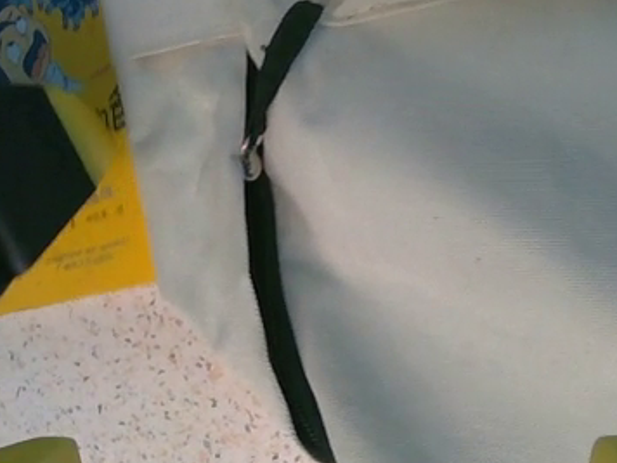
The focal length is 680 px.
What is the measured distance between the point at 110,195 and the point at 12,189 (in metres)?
0.07

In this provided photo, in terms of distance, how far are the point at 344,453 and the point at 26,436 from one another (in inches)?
7.30

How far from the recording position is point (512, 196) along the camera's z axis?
0.580 ft

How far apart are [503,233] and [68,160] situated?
0.441ft

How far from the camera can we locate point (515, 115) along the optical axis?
0.19 meters

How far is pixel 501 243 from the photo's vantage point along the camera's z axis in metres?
0.18

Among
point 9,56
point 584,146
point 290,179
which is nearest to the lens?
point 584,146

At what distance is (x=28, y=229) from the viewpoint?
195 mm

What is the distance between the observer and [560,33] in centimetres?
17.9

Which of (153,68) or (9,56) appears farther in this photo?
(9,56)

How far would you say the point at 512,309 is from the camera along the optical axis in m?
0.18

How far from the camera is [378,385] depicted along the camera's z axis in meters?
0.19

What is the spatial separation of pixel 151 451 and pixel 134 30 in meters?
0.17

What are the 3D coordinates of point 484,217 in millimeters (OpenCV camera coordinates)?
(47, -4, 179)

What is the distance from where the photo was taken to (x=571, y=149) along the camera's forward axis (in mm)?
171

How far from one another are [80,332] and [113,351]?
0.02m

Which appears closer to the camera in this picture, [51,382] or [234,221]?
[234,221]

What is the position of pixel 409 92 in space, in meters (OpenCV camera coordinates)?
(0.030, -0.041, 0.199)

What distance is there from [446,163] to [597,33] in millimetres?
51

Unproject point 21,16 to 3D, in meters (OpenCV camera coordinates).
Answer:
(-0.118, -0.089, 0.279)

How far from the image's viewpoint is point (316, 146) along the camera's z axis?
0.685 ft

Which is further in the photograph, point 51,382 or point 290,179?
point 51,382

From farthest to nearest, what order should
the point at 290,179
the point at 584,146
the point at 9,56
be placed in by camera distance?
the point at 9,56
the point at 290,179
the point at 584,146
